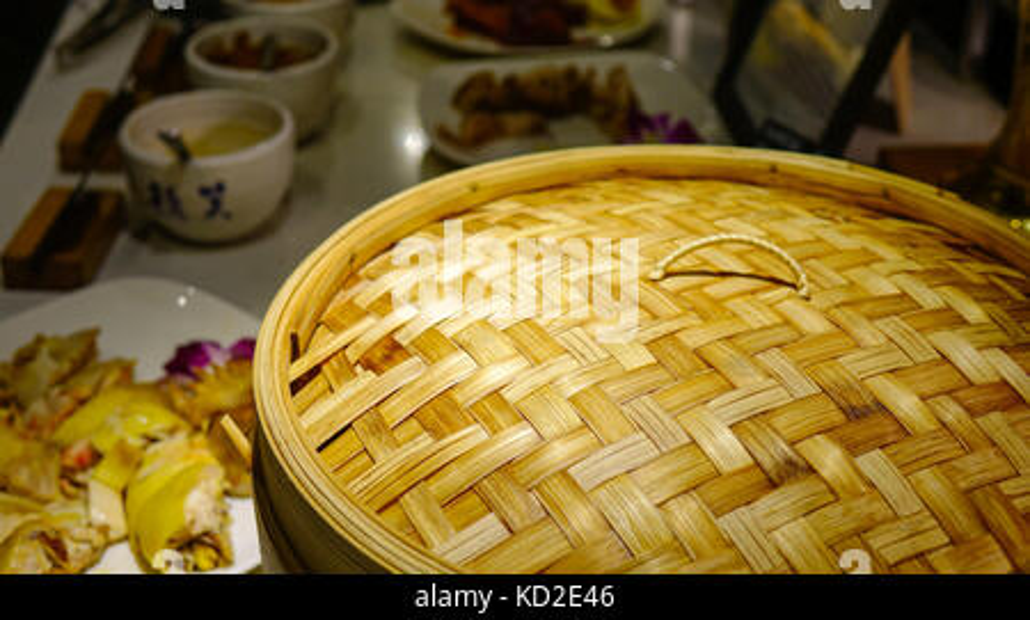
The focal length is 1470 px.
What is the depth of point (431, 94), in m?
1.105
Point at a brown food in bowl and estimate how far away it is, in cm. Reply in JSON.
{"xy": [255, 53], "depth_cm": 111.4}
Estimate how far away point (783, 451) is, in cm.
63.8
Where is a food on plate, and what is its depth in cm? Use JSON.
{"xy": [541, 104], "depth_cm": 109.4}
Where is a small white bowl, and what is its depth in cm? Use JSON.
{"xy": [211, 177], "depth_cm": 95.0}
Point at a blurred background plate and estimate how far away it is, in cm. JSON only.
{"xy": [573, 129], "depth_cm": 108.5}
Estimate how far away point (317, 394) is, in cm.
67.5
